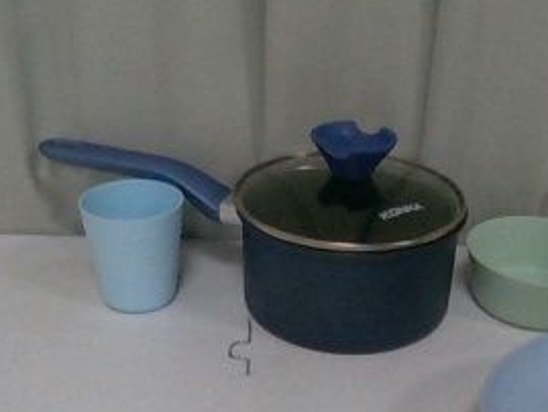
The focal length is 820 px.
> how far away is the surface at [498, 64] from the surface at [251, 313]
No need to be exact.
about 27 centimeters
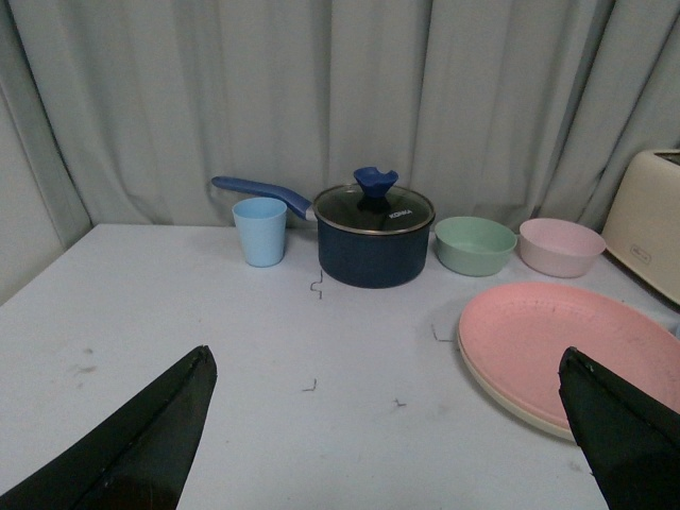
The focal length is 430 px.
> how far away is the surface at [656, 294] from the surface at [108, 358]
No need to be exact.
about 71 centimeters
